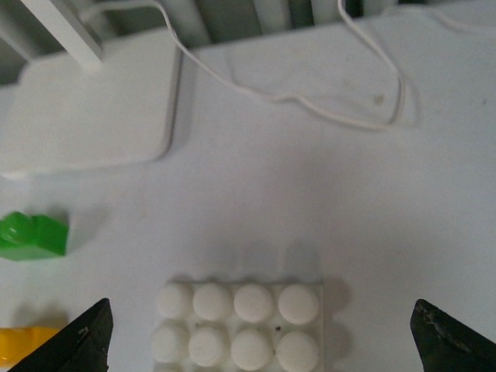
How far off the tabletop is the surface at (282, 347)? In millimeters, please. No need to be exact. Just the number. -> 26
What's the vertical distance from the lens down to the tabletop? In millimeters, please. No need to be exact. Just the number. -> 278
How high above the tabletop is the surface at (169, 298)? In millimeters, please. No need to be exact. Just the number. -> 25
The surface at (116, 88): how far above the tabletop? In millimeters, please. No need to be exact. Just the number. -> 16
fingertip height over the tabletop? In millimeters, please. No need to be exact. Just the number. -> 179
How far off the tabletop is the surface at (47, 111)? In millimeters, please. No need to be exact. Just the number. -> 16
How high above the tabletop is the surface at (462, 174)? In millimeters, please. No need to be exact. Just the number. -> 0
